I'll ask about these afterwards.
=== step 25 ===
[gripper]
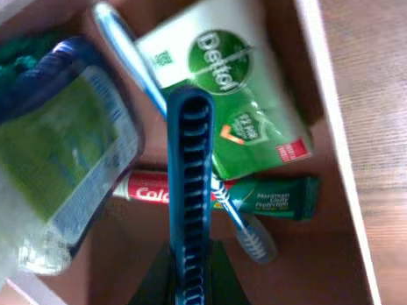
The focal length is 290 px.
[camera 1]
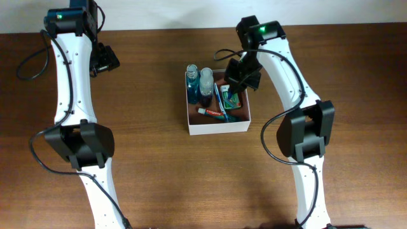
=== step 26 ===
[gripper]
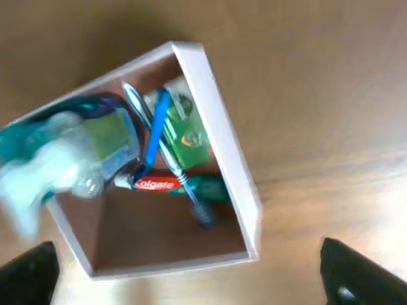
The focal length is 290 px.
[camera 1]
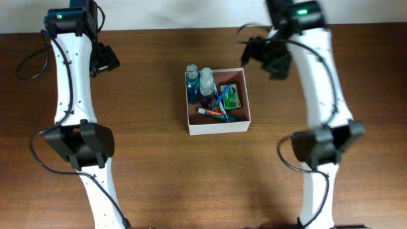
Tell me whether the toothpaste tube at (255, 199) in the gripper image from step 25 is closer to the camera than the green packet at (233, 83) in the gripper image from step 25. Nope.
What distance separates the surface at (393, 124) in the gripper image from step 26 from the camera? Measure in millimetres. 274 mm.
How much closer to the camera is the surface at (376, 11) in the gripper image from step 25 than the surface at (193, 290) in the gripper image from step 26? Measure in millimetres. 270 mm.
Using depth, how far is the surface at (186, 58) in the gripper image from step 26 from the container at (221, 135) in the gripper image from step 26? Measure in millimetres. 71 mm.
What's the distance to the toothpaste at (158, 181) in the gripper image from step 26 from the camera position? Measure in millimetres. 327 mm.
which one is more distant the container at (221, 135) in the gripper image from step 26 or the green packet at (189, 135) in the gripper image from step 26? The green packet.
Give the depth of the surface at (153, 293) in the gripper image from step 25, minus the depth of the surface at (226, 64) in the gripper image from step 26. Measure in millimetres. -228 mm.
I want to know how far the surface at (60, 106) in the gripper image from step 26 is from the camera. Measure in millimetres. 256 mm.
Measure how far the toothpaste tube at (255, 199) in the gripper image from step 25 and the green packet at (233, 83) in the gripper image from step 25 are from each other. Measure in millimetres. 87 mm.
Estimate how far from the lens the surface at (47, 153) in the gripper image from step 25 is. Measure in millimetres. 108 mm.
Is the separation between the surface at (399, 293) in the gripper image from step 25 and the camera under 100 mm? Nope.
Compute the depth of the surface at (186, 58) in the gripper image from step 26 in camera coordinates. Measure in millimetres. 216 mm.
